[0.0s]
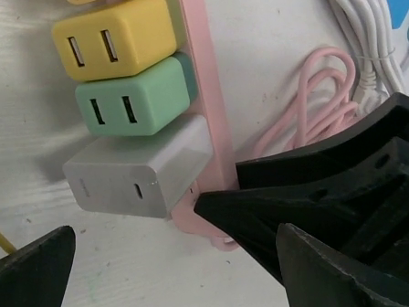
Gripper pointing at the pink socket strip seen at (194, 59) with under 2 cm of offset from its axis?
no
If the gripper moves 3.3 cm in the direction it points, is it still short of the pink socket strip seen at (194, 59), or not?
yes
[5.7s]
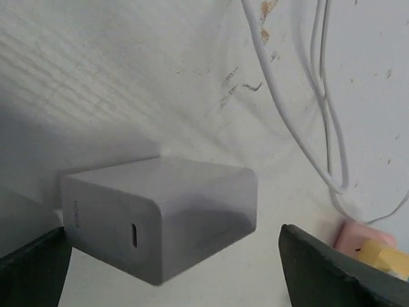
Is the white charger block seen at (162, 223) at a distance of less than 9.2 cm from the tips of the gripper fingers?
yes
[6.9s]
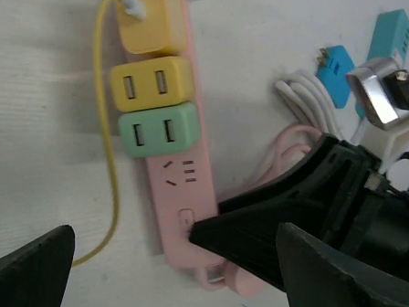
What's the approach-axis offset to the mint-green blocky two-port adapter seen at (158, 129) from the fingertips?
6.8 cm
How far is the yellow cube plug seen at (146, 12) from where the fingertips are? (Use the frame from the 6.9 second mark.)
11.4 cm
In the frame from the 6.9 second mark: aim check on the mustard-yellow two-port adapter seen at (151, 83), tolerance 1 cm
no
